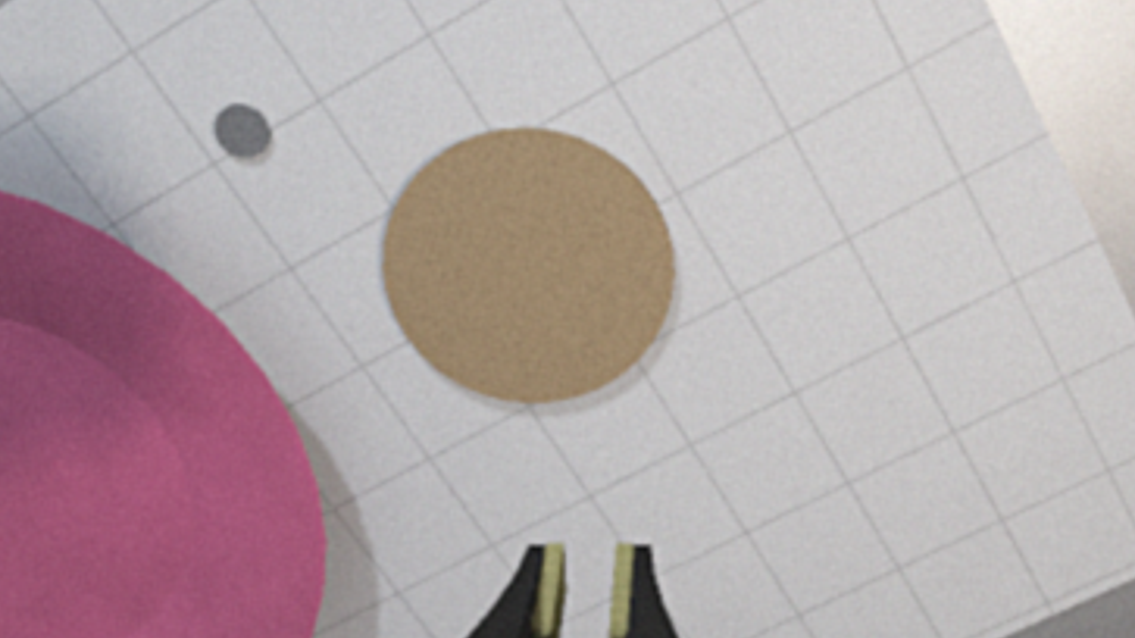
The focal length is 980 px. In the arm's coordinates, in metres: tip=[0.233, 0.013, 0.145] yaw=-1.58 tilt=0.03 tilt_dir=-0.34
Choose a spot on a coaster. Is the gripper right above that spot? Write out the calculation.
Coaster: at (529, 264)
Where the gripper would land: (634, 151)
Gap right in the picture ≈ -0.036 m
Gap up in the picture ≈ -0.037 m
Picture right, in the arm's axes = (cos(yaw), sin(yaw)) = (cos(-1.58), sin(-1.58)) = (-0.009, -1.000)
Picture up, in the arm's axes = (-sin(yaw), cos(yaw)) = (1.000, -0.009)
Move = gap right × picture right + gap up × picture up = -0.036 × (-0.009, -1.000) + (-0.037) × (1.000, -0.009) = (-0.037, 0.036) m
New position = tip + move = (0.233, 0.013) + (-0.037, 0.036) = (0.196, 0.049) m
Distance to move = √((-0.037)² + 0.036²) = 0.052 m
Lined up (within 0.02 m)? 0.052 ≥ 0.02, so no
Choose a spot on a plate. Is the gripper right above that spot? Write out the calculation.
Plate: at (26, 501)
Where the gripper would land: (634, 151)
Gap right in the picture ≈ -0.223 m
Gap up in the picture ≈ -0.128 m
Picture right, in the arm's axes = (cos(yaw), sin(yaw)) = (cos(-1.58), sin(-1.58)) = (-0.009, -1.000)
Picture up, in the arm's axes = (-sin(yaw), cos(yaw)) = (1.000, -0.009)
Move = gap right × picture right + gap up × picture up = -0.223 × (-0.009, -1.000) + (-0.128) × (1.000, -0.009) = (-0.126, 0.224) m
New position = tip + move = (0.233, 0.013) + (-0.126, 0.224) = (0.107, 0.237) m
Distance to move = √((-0.126)² + 0.224²) = 0.257 m
Lined up (within 0.02 m)? 0.257 ≥ 0.02, so no
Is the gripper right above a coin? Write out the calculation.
Coin: at (242, 129)
Where the gripper would land: (634, 151)
Gap right in the picture ≈ -0.127 m
Gap up in the picture ≈ 0.009 m
Picture right, in the arm's axes = (cos(yaw), sin(yaw)) = (cos(-1.58), sin(-1.58)) = (-0.009, -1.000)
Picture up, in the arm's axes = (-sin(yaw), cos(yaw)) = (1.000, -0.009)
Move = gap right × picture right + gap up × picture up = -0.127 × (-0.009, -1.000) + 0.009 × (1.000, -0.009) = (0.010, 0.127) m
New position = tip + move = (0.233, 0.013) + (0.010, 0.127) = (0.243, 0.140) m
Distance to move = √(0.010² + 0.127²) = 0.127 m
Lined up (within 0.02 m)? 0.127 ≥ 0.02, so no
